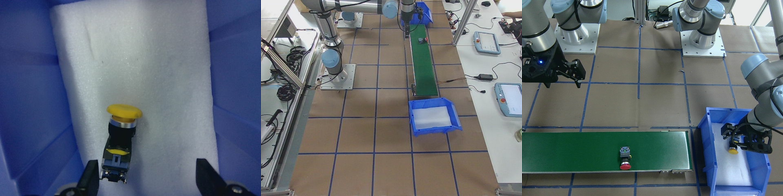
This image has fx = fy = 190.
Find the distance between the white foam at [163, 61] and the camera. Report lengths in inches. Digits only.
8.4
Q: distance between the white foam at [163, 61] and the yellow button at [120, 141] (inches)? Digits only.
3.9
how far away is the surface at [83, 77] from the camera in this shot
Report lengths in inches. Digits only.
8.6
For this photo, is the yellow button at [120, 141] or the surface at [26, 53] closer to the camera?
surface at [26, 53]
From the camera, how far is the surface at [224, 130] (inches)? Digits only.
8.0
